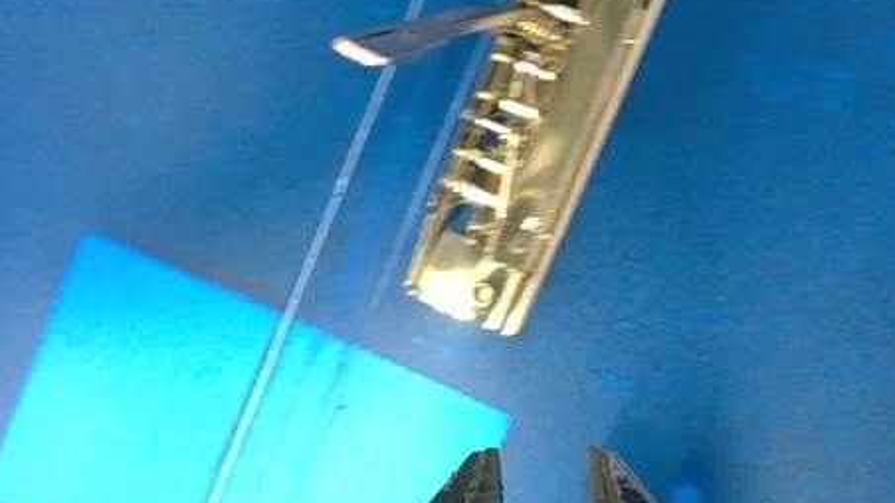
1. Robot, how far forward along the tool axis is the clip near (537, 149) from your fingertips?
3.3 inches.
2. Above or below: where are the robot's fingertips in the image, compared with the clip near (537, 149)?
Below.
